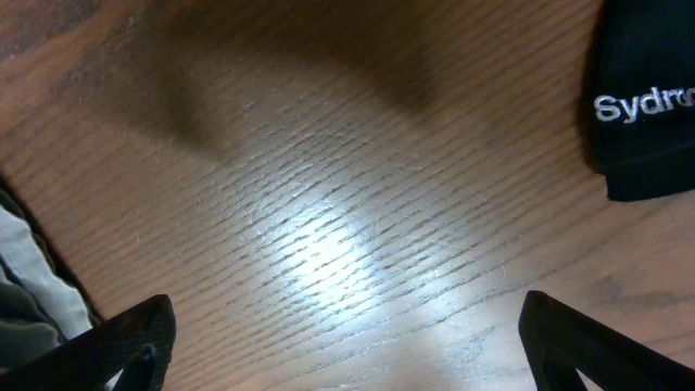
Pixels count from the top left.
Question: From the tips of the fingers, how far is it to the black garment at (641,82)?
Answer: 12.5 centimetres

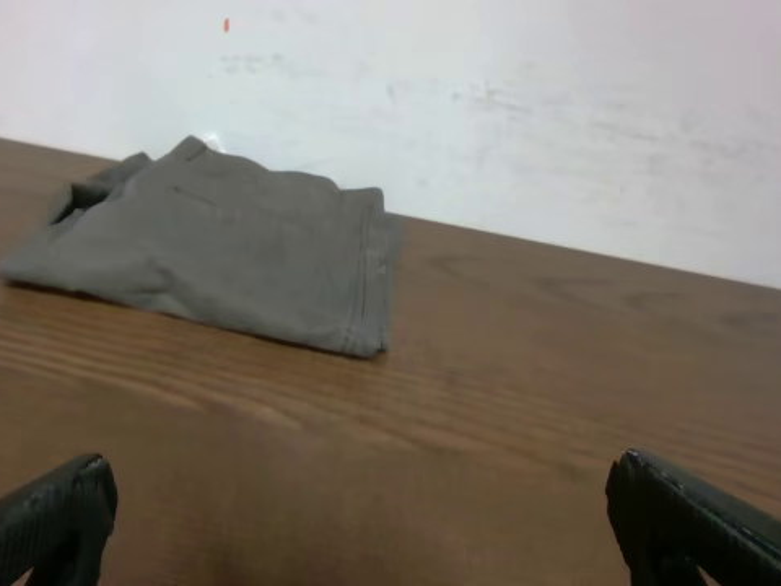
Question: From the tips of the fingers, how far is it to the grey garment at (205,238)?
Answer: 36.1 centimetres

